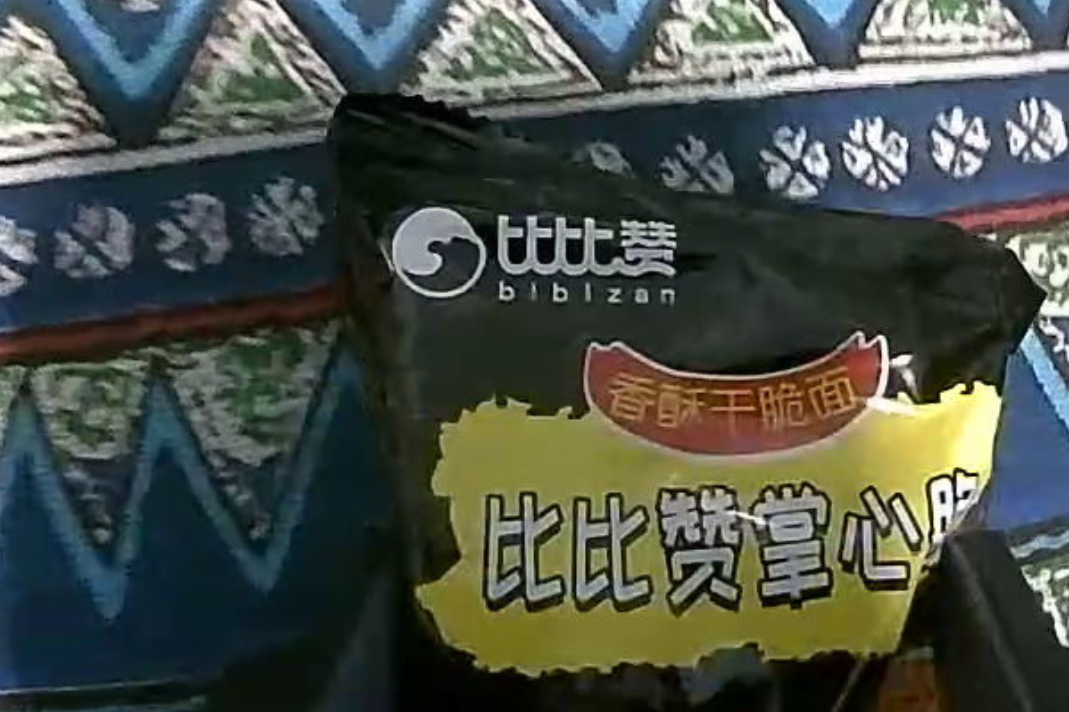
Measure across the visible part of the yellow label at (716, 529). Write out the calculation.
Physical size: about 5.1 cm
Edges: (455, 539), (958, 520)
Size in pixels = sqrt((958 - 455)^2 + (539 - 520)^2) = 503 px
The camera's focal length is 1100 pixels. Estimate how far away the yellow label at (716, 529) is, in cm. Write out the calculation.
Depth = focal length * physical size / size in pixels = 1100 * 5.1 / 503 = 11.2 cm
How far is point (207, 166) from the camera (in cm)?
14.0
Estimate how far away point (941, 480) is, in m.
0.109
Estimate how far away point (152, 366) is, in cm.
13.3
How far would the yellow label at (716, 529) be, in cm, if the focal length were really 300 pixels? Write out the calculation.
Depth = focal length * physical size / size in pixels = 300 * 5.1 / 503 = 3.0 cm
